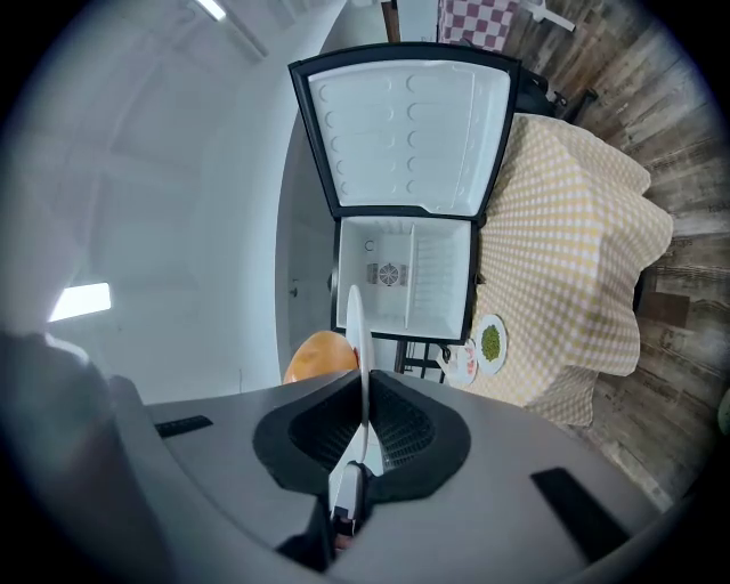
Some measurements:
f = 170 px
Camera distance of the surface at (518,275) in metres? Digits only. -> 0.30
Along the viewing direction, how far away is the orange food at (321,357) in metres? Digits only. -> 0.12
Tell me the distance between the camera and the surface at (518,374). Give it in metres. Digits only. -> 0.26
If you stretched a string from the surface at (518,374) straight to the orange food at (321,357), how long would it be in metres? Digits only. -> 0.39
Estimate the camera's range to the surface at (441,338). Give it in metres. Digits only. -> 0.53
